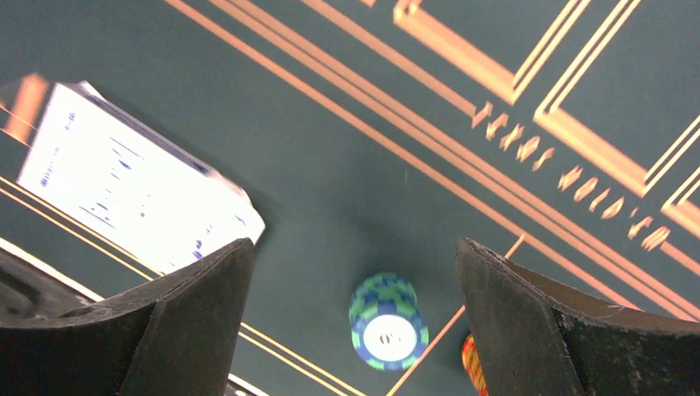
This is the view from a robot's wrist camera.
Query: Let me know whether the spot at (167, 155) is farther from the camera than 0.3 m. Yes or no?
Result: No.
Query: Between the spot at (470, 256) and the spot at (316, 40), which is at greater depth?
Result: The spot at (316, 40).
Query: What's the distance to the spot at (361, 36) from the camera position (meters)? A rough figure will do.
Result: 0.19 m.
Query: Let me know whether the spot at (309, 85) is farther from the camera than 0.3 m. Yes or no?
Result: No.
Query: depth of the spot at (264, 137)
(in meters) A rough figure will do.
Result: 0.21 m.
